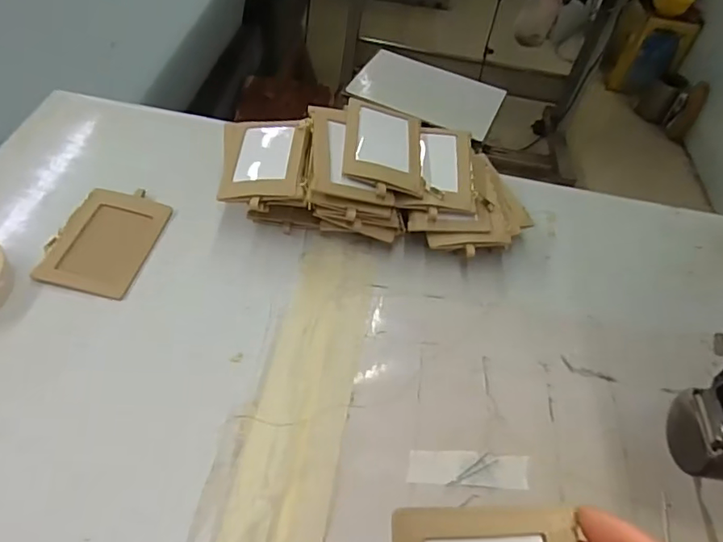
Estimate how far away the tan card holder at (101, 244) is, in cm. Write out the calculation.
Edges: (140, 189), (81, 291)
True size ≈ 10.2 cm
Size in pixels = sqrt((140 - 81)^2 + (291 - 189)^2) = 118 px
Focal length ≈ 550 px
Distance = focal length * true size / size in pixels = 550 * 10.2 / 118 = 47.5 cm
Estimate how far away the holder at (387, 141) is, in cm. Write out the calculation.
Edges: (351, 99), (421, 195)
True size ≈ 10.8 cm
Size in pixels = sqrt((421 - 351)^2 + (195 - 99)^2) = 119 px
Distance = focal length * true size / size in pixels = 550 * 10.8 / 119 = 49.9 cm
